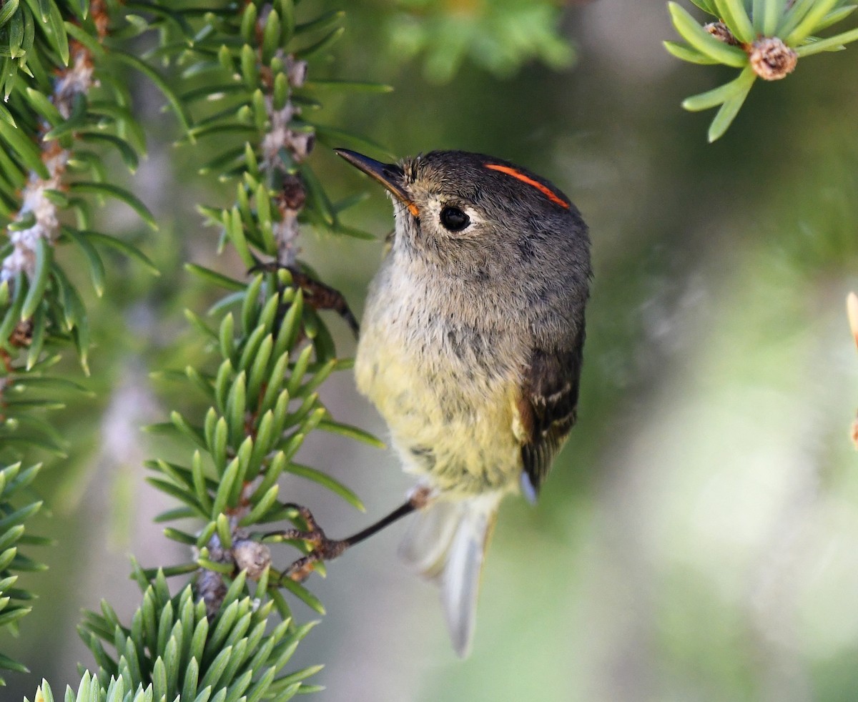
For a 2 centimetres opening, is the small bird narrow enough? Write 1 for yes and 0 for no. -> 0
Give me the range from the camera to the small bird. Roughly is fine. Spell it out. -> Sixteen centimetres.
